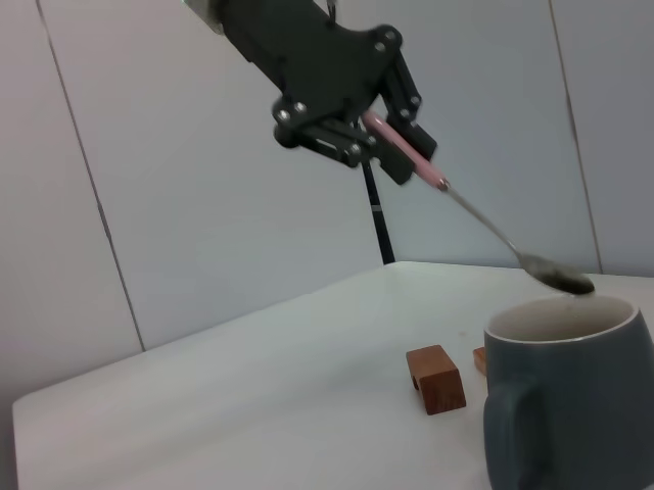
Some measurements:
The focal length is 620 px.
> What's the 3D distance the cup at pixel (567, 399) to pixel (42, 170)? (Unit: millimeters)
695 mm.
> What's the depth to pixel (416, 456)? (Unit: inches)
15.7 in.
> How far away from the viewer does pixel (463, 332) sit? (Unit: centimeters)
61.1 cm.
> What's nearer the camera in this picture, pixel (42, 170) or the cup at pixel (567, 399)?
The cup at pixel (567, 399).
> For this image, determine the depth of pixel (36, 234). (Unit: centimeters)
78.1 cm.
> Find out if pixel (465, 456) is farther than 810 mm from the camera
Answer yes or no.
No.
